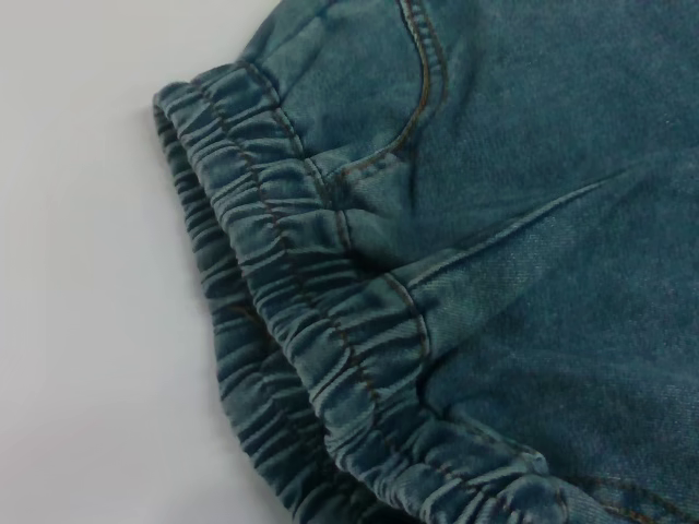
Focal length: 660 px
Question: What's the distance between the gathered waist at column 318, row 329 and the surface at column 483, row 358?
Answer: 6.5 centimeters

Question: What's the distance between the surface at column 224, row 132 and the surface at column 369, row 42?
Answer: 8.1 centimeters

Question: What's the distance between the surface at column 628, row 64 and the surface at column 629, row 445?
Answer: 17.1 centimeters

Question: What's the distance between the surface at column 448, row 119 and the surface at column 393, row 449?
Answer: 14.4 centimeters

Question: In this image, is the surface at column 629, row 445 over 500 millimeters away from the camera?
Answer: No

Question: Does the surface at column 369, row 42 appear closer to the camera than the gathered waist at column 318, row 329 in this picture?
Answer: No

